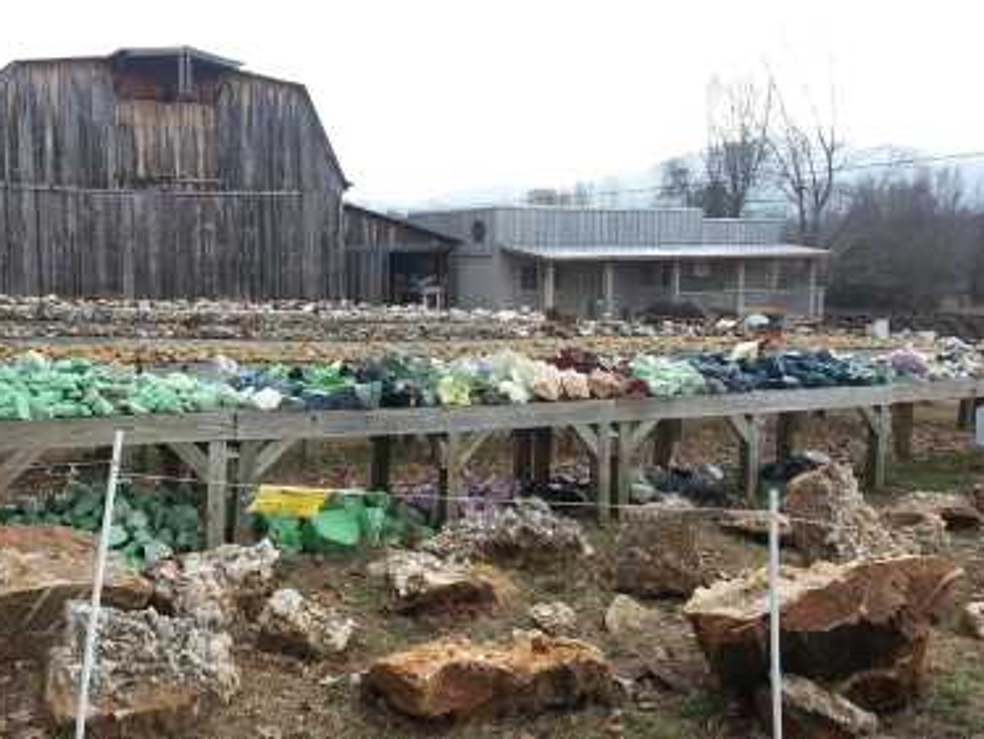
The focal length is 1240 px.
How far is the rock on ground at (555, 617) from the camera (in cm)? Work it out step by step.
Edge pixels: (528, 616), (577, 616)
Actual size ≈ 33.6 cm
Size in the image = 577 − 528 = 49 px
Distance = focal length × actual size / size in the image = 1240 × 33.6 / 49 = 850.3 cm
